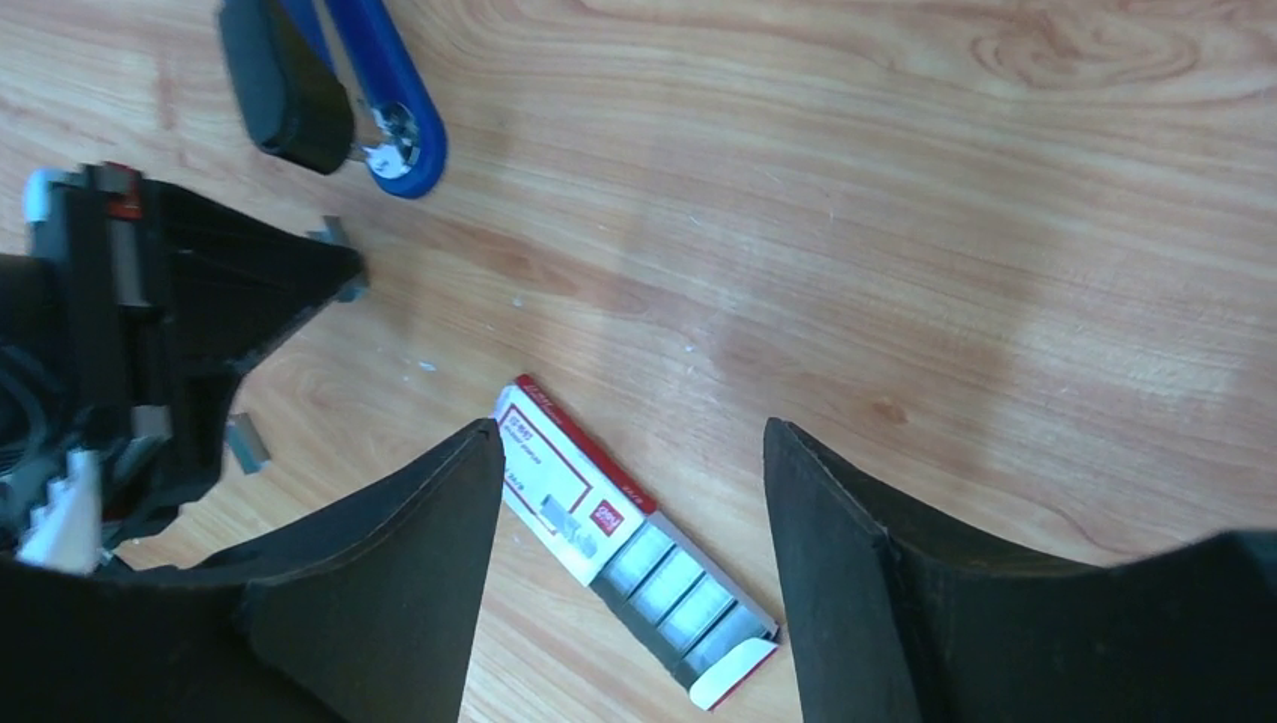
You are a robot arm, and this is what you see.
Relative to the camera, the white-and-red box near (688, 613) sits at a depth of 213 mm.
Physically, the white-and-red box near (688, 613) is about 119 mm in length.
